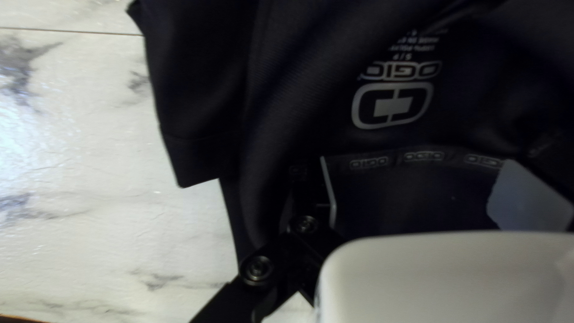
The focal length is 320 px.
(1) Which of the surface at (285,138) or the surface at (248,261) is the shorter distance from the camera?
Solution: surface at (248,261)
(2) Quick one: depth of the surface at (166,228), in centimetres?
Solution: 24.5
(3) please estimate depth for the surface at (285,264)
(in centimetres)
Solution: 9.8
(4) How far into the scene is the surface at (439,295), counting from the camera, in centimetres?
Solution: 6.5
